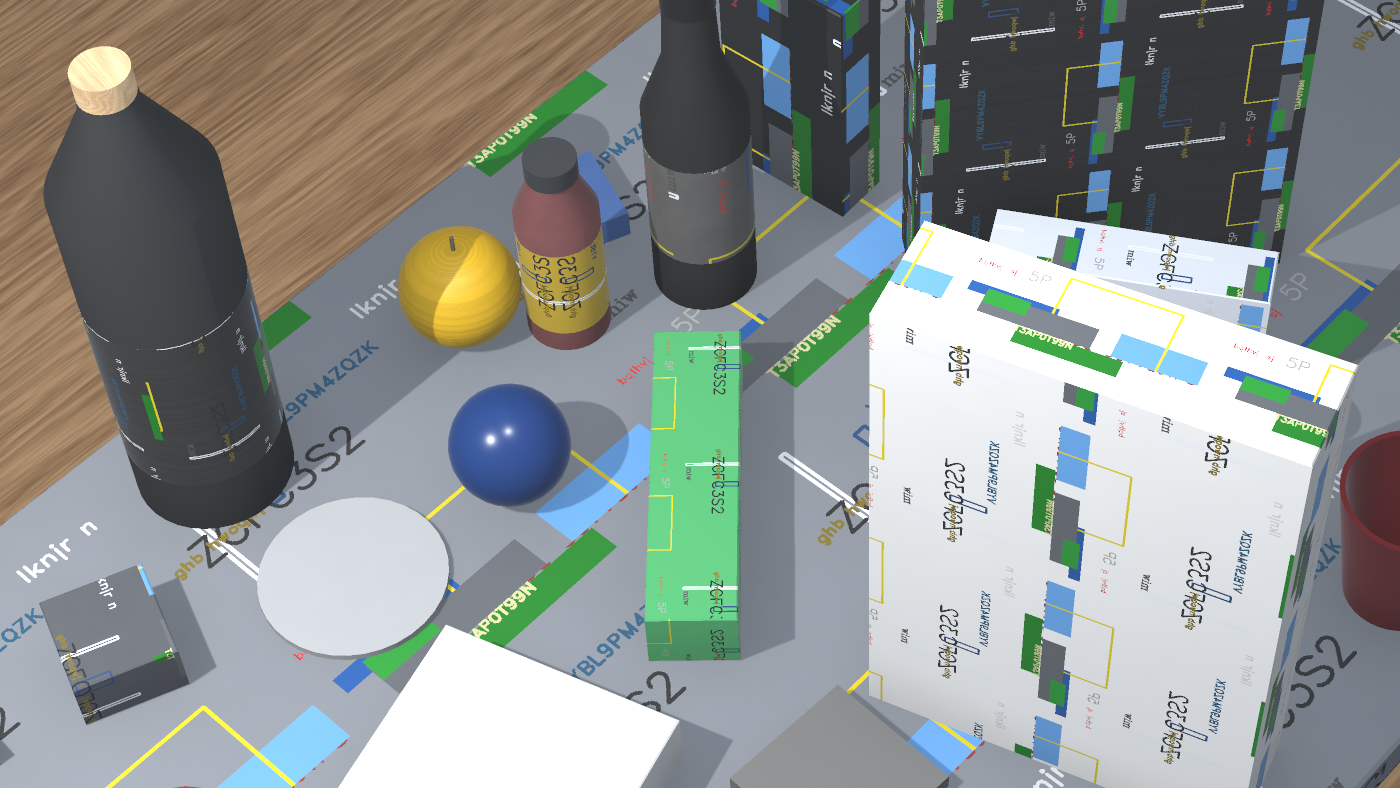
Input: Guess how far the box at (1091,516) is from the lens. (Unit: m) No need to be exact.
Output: 1.3
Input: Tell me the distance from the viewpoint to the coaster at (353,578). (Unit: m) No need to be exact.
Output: 1.6
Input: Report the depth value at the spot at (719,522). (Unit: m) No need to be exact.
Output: 1.5
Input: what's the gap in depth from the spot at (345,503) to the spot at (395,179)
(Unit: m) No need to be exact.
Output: 1.0
